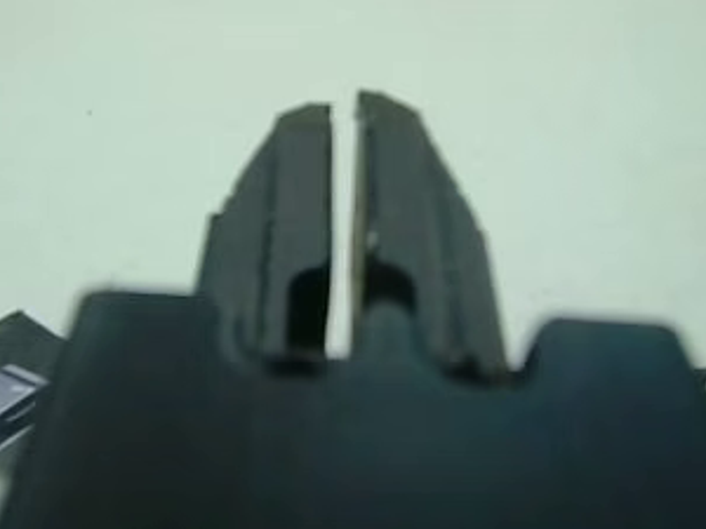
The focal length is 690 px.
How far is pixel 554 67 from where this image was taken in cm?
42.7

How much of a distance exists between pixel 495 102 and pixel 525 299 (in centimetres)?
17.1

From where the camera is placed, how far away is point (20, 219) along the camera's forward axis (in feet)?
0.857

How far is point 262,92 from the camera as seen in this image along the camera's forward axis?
1.216ft

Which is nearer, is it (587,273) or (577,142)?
(587,273)

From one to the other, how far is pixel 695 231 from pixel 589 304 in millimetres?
76

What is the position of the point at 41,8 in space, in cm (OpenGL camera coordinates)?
(-22.5, 18.4, -47.6)

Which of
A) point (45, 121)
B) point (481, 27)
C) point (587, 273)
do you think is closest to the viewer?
point (587, 273)

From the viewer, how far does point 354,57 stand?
423mm

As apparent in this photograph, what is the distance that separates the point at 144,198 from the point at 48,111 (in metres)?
0.105

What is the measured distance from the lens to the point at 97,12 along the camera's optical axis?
1.544 ft

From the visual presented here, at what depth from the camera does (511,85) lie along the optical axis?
39.9 centimetres

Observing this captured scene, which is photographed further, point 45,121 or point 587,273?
point 45,121

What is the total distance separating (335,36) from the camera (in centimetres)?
45.3

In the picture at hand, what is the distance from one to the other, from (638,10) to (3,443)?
1.806ft

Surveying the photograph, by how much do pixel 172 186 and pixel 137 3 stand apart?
282 millimetres

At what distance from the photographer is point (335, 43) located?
444mm

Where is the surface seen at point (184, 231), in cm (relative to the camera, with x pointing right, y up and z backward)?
(-6.4, 1.3, -26.1)

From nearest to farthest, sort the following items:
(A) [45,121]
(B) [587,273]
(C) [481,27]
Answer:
(B) [587,273]
(A) [45,121]
(C) [481,27]

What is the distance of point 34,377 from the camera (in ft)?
0.541

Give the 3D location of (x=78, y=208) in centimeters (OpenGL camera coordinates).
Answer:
(-10.8, 2.2, -27.0)
